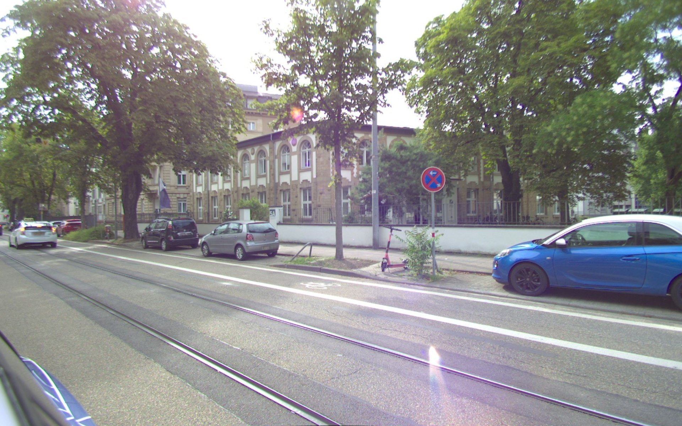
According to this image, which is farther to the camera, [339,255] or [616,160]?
[616,160]

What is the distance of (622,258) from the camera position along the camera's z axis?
5.76 meters

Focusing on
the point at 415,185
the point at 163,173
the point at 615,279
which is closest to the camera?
the point at 615,279

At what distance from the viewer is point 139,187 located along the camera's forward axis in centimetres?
2385

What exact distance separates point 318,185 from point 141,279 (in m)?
17.3

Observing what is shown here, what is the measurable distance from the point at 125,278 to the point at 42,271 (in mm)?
3928

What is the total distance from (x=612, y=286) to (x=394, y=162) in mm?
14996

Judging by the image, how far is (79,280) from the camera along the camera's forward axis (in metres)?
9.02

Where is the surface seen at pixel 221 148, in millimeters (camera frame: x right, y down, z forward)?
(-6386, -3420, 19719)

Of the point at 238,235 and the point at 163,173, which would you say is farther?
the point at 163,173

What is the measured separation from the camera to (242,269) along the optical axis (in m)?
10.8

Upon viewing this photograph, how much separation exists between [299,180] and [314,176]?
5.37 feet

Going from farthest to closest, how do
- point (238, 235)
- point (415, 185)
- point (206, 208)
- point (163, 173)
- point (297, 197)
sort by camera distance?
point (163, 173)
point (206, 208)
point (297, 197)
point (415, 185)
point (238, 235)

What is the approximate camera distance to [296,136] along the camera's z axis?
11805mm

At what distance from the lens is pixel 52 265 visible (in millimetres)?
12314

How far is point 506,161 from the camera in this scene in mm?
22207

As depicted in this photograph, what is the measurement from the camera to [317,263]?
11.0 metres

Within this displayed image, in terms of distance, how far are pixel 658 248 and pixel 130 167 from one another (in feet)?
81.6

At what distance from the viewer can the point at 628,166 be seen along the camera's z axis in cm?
1610

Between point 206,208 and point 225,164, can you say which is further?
point 206,208

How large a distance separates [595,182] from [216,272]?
61.0ft

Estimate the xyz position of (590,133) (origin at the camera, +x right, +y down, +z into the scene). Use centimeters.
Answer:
(1048, -314, 1457)

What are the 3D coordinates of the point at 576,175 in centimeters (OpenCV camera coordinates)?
(1131, -164, 1665)
